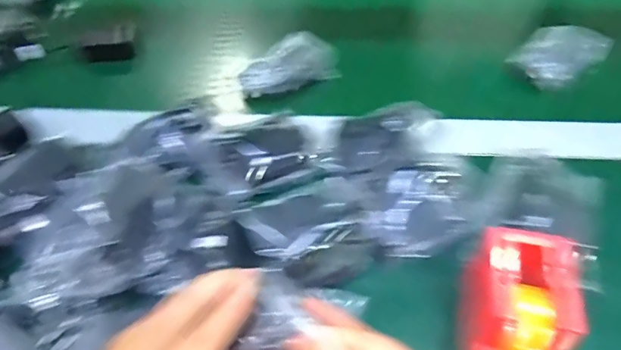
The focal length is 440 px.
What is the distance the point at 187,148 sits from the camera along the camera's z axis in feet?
1.37

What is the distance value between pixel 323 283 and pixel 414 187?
0.380ft

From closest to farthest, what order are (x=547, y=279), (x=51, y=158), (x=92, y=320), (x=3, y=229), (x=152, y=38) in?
(x=547, y=279)
(x=92, y=320)
(x=3, y=229)
(x=51, y=158)
(x=152, y=38)

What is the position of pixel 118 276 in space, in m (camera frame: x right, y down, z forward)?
(-0.148, 0.079, 0.336)

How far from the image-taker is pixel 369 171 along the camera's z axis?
0.40 m

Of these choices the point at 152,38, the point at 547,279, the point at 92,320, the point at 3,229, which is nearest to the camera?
the point at 547,279

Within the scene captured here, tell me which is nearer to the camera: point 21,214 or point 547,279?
point 547,279

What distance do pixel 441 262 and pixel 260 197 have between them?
0.17m

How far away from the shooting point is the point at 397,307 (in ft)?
1.19

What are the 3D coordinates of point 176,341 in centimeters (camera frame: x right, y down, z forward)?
(-6.8, 8.4, 22.0)

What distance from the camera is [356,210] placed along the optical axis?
14.33 inches

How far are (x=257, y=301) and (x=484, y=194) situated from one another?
25.4 cm

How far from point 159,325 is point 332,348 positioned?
0.09 m

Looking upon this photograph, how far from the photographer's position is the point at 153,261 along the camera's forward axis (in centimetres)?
34.2

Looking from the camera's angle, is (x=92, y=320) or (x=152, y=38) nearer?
(x=92, y=320)

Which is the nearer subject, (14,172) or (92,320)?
(92,320)

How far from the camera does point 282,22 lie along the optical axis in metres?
0.94

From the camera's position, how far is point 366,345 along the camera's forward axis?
21.0 centimetres

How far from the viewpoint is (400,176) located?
38.7cm

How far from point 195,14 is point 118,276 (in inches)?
26.97

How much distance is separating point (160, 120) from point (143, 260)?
0.16 m

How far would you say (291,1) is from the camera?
91.3 cm

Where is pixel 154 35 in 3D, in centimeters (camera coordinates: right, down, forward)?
(-31.1, -27.8, 86.8)
